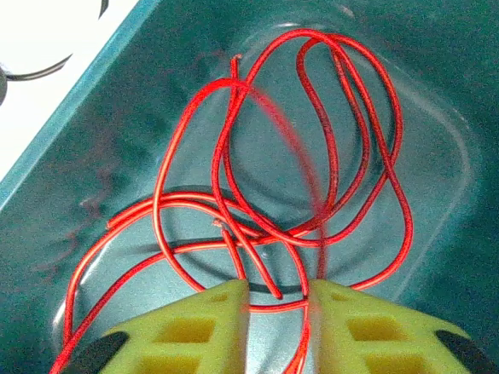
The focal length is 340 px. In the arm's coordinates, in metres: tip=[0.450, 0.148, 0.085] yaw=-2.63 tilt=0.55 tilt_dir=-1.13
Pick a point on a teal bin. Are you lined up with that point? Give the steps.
Teal bin: at (443, 67)
Going straight down, the gripper lands at: (272, 258)
Offset right in the picture ≈ 0.075 m
Offset up in the picture ≈ 0.084 m
Picture right, in the arm's axes = (cos(yaw), sin(yaw)) = (cos(-2.63), sin(-2.63)) = (-0.872, -0.490)
Picture up, in the arm's axes = (-sin(yaw), cos(yaw)) = (0.490, -0.872)
Move = offset right × picture right + offset up × picture up = 0.075 × (-0.872, -0.490) + 0.084 × (0.490, -0.872) = (-0.024, -0.110) m
New position = tip + move = (0.450, 0.148) + (-0.024, -0.110) = (0.426, 0.038) m
Length of the move = √((-0.024)² + (-0.110)²) = 0.113 m
Lined up (within 0.02 m)? 0.113 ≥ 0.02, so no
